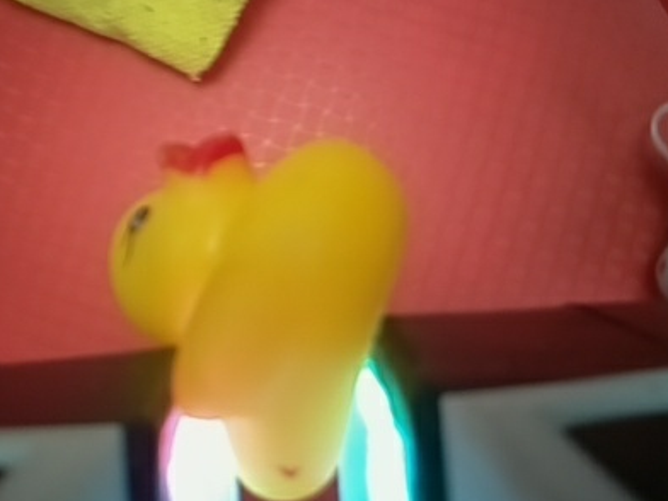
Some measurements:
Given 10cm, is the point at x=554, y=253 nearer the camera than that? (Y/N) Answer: N
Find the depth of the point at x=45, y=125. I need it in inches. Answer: About 7.8in
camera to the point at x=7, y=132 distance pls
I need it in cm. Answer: About 19.7cm
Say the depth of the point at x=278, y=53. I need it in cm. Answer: About 20.5cm
